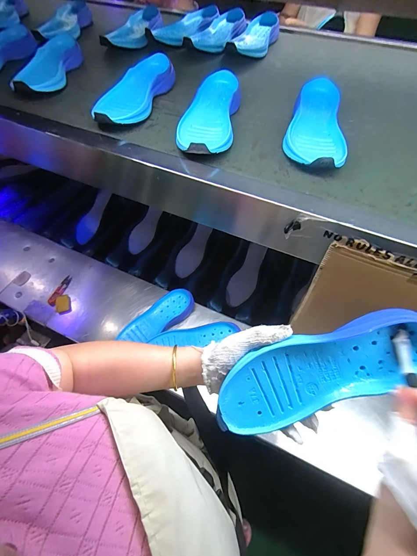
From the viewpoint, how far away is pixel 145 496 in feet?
0.717

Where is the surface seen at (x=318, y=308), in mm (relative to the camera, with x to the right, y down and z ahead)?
(207, 57, 514)

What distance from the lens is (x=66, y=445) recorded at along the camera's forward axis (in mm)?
216

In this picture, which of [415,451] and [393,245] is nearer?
[415,451]

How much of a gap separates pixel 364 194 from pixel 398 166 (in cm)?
10.6

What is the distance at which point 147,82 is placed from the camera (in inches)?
22.97

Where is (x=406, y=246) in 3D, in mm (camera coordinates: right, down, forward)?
(259, -42, 357)

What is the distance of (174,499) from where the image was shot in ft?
0.745

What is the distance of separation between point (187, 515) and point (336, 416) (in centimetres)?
84.7

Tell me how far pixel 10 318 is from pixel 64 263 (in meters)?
0.238

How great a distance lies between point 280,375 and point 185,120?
0.452m

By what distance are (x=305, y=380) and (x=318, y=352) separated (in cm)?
3.8

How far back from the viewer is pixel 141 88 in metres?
0.571

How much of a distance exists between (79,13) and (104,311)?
3.119 ft

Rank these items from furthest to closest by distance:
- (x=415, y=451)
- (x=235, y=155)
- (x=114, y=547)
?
(x=235, y=155), (x=415, y=451), (x=114, y=547)

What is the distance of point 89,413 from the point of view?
253mm

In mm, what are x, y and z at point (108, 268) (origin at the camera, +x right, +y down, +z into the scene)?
(-324, -31, 883)

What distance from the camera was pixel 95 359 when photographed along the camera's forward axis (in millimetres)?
358

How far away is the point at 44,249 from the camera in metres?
0.914

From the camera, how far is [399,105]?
568mm

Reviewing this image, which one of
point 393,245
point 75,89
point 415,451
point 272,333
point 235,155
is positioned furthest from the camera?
point 75,89

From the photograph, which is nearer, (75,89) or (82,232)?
(75,89)
